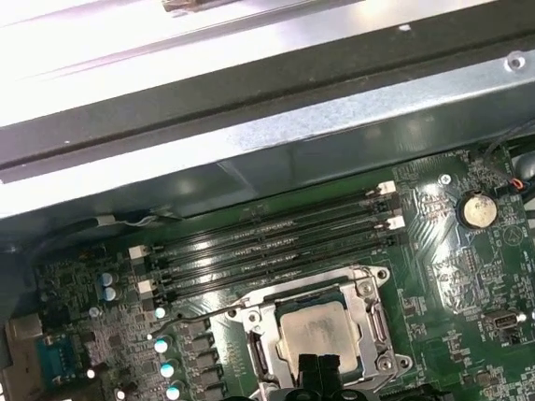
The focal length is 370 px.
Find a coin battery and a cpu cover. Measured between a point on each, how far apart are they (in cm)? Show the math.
Coin battery: pixel (478, 208), depth ≈ 22.1 cm
Cpu cover: pixel (368, 289), depth ≈ 21.9 cm
Gap in the image plane ≈ 8.2 cm
Depth gap = 22.1 − 21.9 = 0.2 cm
Total distance = √(gap in the image plane² + depth gap²) = √(8.2² + 0.2²) = 8.2 cm
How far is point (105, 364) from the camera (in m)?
0.225
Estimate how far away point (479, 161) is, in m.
0.227
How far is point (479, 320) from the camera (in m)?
0.225
